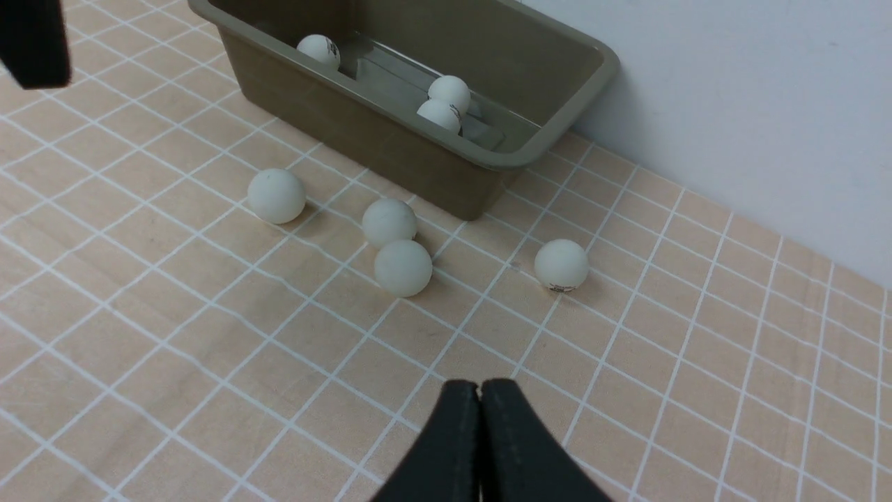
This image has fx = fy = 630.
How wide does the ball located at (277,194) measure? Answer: 0.039 m.
